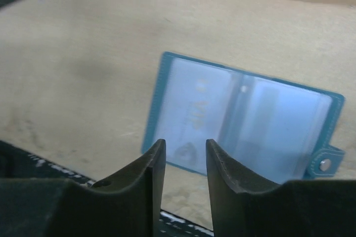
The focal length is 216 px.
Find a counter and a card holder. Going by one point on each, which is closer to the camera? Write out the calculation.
Counter: pixel (73, 73), depth ≈ 23.0 cm
Card holder: pixel (241, 116), depth ≈ 18.6 cm
Compare the depths: 18.6 < 23.0
Closer: card holder
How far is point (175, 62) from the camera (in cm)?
19.9
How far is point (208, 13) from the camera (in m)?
0.189
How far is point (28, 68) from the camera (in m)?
0.244
